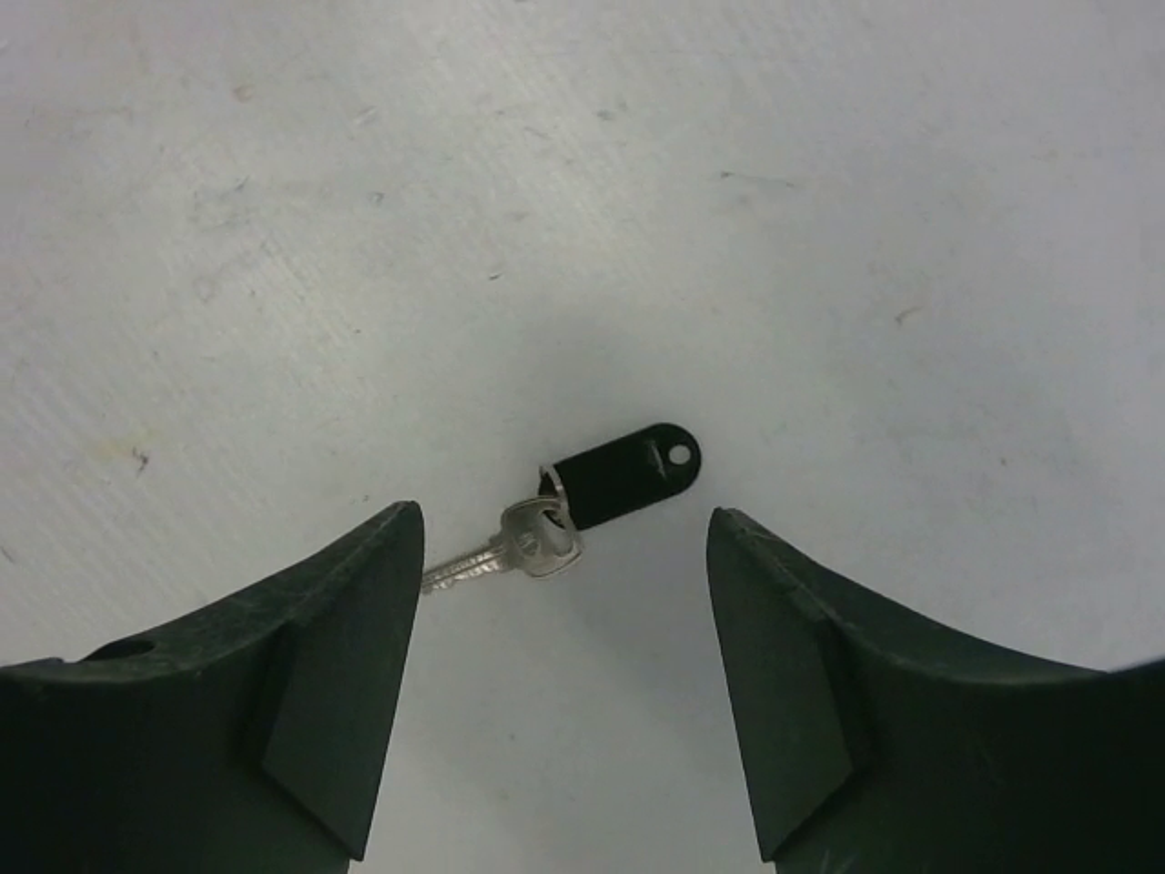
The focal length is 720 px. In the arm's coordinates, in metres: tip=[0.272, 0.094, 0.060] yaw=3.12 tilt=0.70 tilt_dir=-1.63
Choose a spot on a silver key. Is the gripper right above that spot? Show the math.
Silver key: pixel (539, 541)
Going straight down, the gripper lands at: (560, 466)
Gap right in the image ≈ -0.006 m
Gap up in the image ≈ -0.022 m
Image right, in the arm's axes = (cos(yaw), sin(yaw)) = (cos(3.12), sin(3.12)) = (-1.000, 0.022)
Image up, in the arm's axes = (-sin(yaw), cos(yaw)) = (-0.022, -1.000)
Move = gap right * image right + gap up * image up = -0.006 * (-1.000, 0.022) + (-0.022) * (-0.022, -1.000) = (0.006, 0.022) m
Target = tip + move = (0.272, 0.094) + (0.006, 0.022) = (0.278, 0.116) m
Length of the move = sqrt(0.006^2 + 0.022^2) = 0.023 m
Lined up (within 0.02 m)? 0.023 >= 0.02, so no
